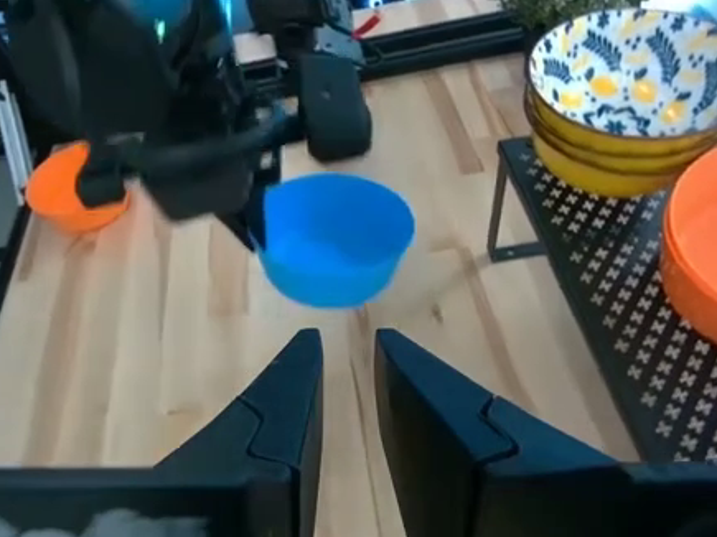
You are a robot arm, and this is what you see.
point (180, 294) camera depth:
52.9 cm
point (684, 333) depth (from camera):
31.4 cm
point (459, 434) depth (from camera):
6.6 cm
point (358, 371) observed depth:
46.4 cm
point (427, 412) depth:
7.5 cm
